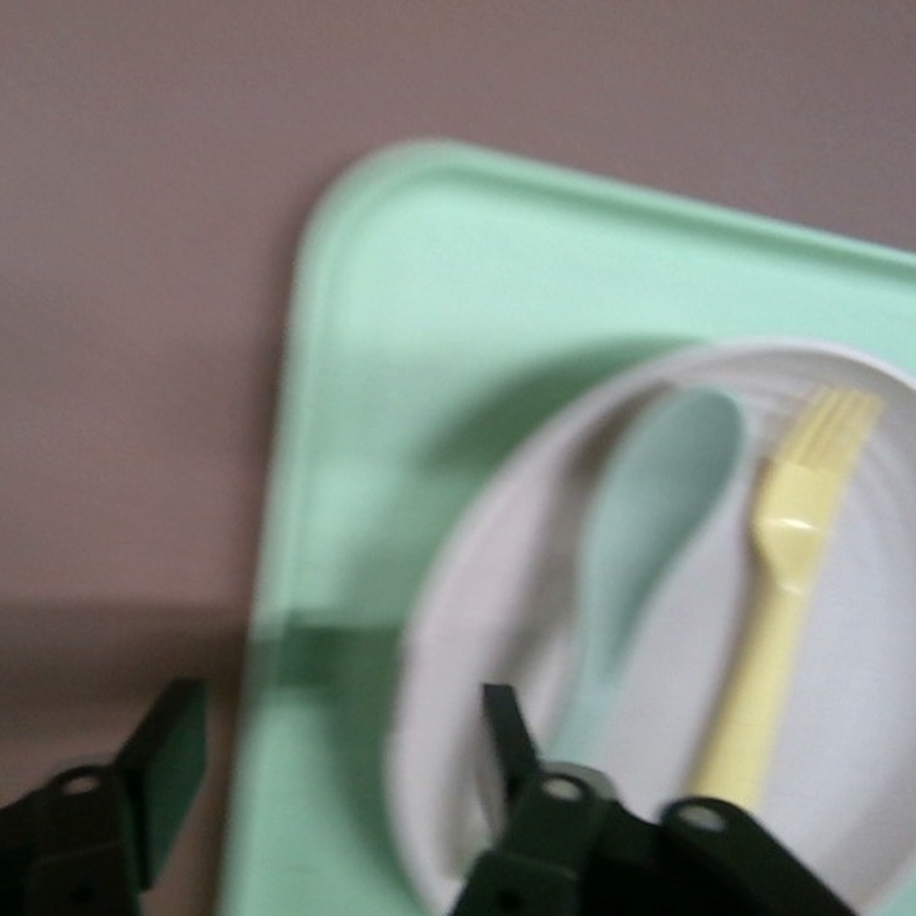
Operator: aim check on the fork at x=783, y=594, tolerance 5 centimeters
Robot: No.
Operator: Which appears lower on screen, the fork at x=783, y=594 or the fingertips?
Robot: The fingertips.
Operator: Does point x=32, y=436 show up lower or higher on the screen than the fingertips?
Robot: Higher.
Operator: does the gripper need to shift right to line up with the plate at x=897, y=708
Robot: Yes.
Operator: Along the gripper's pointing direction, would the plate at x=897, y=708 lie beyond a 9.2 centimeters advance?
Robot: No.
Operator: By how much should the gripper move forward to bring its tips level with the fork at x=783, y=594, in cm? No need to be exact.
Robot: 5
